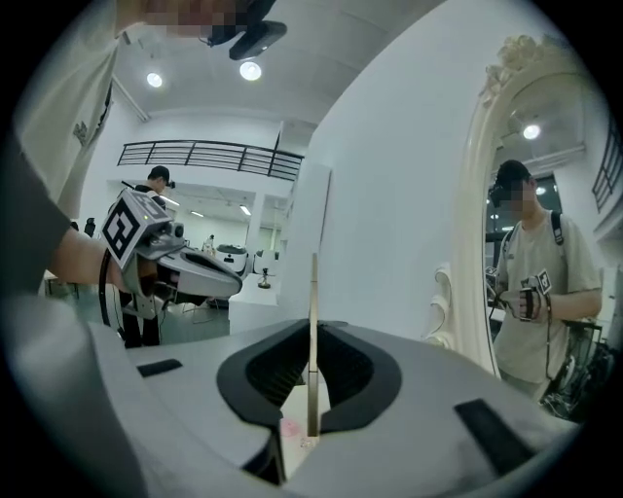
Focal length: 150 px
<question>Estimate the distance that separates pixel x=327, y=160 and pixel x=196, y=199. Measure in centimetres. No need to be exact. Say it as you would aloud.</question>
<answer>four hundred sixty-one centimetres</answer>
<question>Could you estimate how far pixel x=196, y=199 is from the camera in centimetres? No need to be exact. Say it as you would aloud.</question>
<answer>three hundred eighty-four centimetres</answer>
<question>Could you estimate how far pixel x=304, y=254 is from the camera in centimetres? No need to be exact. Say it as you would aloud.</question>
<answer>one hundred five centimetres</answer>
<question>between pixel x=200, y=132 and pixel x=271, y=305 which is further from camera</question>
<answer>pixel x=200, y=132</answer>
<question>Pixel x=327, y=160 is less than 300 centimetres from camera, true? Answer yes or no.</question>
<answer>yes</answer>
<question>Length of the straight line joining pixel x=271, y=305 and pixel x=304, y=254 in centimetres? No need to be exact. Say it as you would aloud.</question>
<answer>forty-five centimetres</answer>
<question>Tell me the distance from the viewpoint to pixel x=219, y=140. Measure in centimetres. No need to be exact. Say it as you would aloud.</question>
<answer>two hundred ninety-five centimetres</answer>
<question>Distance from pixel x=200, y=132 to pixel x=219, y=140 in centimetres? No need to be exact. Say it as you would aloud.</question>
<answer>seventy-three centimetres</answer>
